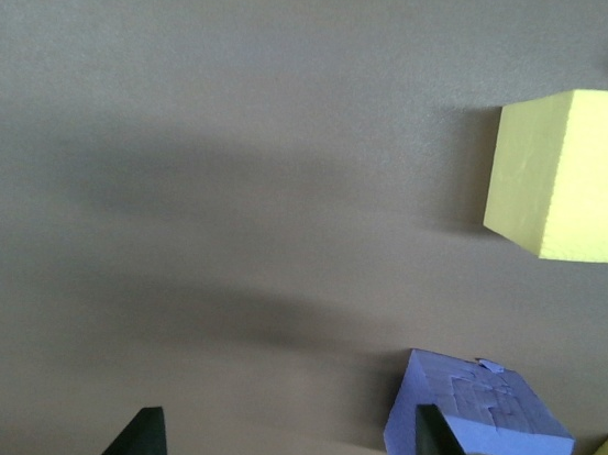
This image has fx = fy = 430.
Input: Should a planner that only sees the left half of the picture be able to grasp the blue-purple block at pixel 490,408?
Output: No.
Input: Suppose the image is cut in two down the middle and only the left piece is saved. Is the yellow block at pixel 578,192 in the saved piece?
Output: No.
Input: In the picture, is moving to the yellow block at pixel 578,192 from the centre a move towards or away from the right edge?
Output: Towards.
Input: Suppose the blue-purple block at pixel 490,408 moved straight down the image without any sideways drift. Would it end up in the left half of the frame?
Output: No.
